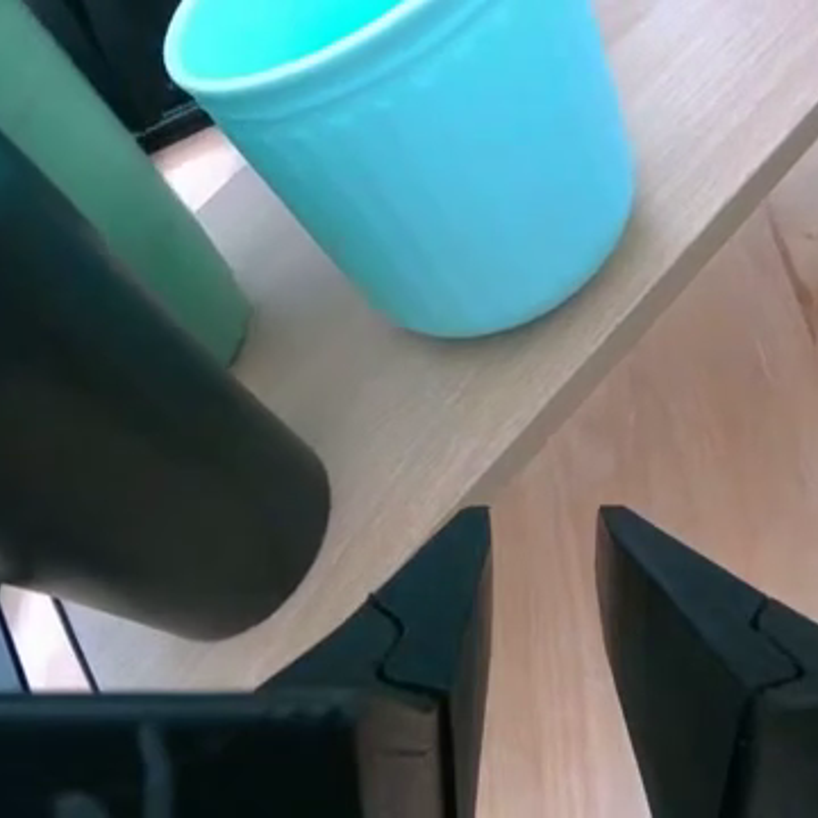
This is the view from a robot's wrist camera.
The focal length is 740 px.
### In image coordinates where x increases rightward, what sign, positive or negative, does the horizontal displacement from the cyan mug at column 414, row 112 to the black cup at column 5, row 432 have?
negative

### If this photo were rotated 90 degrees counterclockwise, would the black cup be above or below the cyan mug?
below

